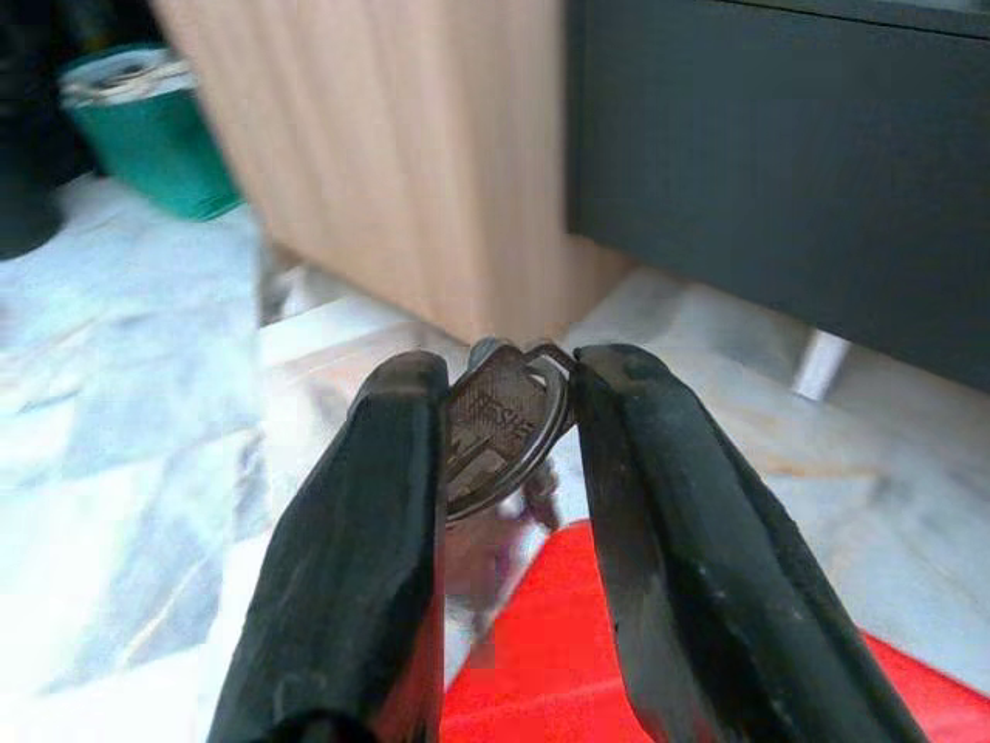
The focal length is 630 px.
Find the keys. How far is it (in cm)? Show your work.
Position in the image: (498, 431)
Edge pixels: (504, 497), (512, 344)
Apparent size = √((512 − 504)² + (497 − 344)²) = 153 px
Real size ≈ 2.6 cm
Depth = focal length × real size / apparent size = 630 × 2.6 / 153 = 10.7 cm
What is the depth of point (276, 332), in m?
1.099
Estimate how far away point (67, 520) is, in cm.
89.0
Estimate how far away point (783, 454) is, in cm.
84.3
